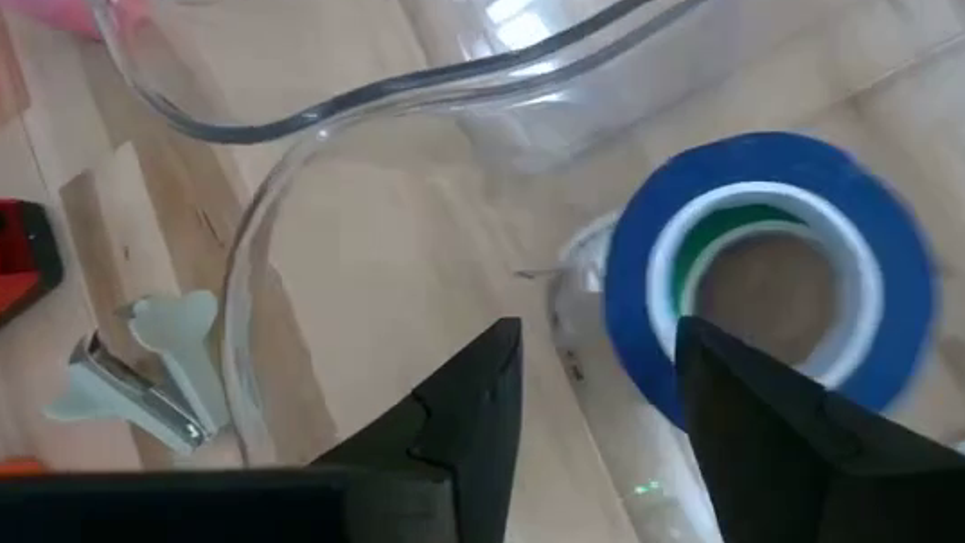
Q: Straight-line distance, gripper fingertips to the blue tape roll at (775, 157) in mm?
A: 50mm
